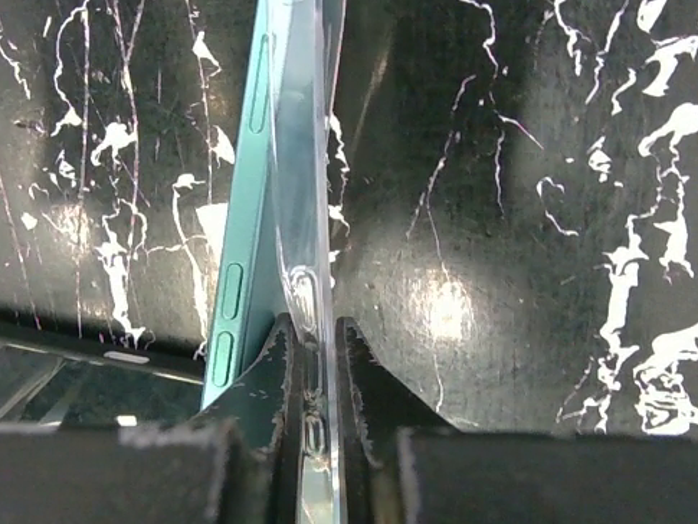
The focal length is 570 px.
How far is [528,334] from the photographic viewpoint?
0.685 ft

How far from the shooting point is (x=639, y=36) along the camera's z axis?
0.168 m

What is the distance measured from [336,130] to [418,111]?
28mm

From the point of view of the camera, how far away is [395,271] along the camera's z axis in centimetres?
20.7

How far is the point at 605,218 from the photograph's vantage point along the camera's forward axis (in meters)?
0.189

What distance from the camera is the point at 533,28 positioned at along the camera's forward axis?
17.1cm

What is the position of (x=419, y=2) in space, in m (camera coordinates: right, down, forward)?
(0.022, -0.080, 0.172)

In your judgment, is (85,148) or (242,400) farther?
(85,148)

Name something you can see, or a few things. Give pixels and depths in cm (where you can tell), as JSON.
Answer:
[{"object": "phone", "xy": [242, 179], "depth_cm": 11.7}, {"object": "clear case", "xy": [301, 78]}]

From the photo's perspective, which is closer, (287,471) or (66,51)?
(287,471)

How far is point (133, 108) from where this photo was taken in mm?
197

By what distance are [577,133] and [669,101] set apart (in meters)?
0.027

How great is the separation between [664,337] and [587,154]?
73 mm

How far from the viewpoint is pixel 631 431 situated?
0.218 metres

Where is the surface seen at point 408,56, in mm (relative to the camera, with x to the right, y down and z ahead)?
(19, -65, 179)

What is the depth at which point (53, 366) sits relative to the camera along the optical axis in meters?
0.231

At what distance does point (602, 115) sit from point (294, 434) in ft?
0.474

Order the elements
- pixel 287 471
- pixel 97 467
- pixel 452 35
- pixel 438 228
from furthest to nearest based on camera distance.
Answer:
pixel 438 228
pixel 452 35
pixel 287 471
pixel 97 467
